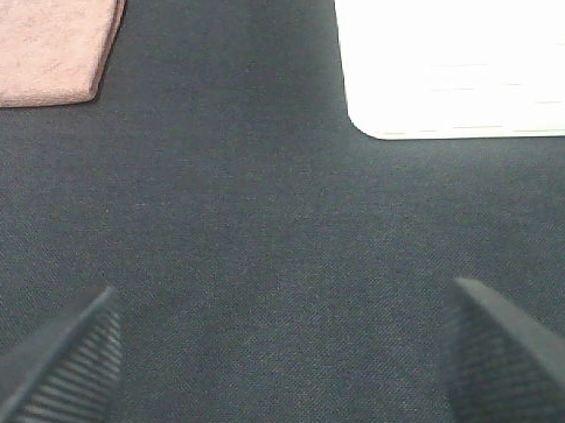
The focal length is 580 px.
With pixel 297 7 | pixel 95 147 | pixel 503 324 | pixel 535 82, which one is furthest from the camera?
pixel 297 7

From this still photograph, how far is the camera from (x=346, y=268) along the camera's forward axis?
0.404 m

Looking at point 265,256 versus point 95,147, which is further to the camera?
point 95,147

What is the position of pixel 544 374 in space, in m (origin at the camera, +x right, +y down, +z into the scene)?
(0.037, 0.023, 0.086)

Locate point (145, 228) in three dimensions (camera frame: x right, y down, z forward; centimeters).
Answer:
(-10.0, 1.3, 42.5)

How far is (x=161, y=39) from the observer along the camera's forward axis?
548 millimetres

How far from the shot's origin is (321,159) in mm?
460

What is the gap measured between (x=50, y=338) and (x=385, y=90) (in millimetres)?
360

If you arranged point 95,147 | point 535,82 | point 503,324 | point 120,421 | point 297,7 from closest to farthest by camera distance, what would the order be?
1. point 503,324
2. point 120,421
3. point 535,82
4. point 95,147
5. point 297,7

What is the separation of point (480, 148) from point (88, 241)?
1.007 feet

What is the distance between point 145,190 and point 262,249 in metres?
0.105

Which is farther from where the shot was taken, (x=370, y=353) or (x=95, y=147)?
(x=95, y=147)

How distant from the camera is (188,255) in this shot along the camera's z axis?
41.1 centimetres

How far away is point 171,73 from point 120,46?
0.066 meters

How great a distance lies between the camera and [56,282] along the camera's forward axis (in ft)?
1.315

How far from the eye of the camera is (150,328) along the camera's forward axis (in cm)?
38.1

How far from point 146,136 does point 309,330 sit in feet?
0.698

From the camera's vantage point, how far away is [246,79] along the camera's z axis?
51.5 centimetres

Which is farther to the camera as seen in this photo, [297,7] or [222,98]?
[297,7]

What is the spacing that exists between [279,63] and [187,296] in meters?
0.241

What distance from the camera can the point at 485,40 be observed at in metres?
0.376

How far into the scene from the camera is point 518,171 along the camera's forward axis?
45.0 cm

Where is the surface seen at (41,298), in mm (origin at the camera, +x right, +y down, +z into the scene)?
(-161, 58, 394)
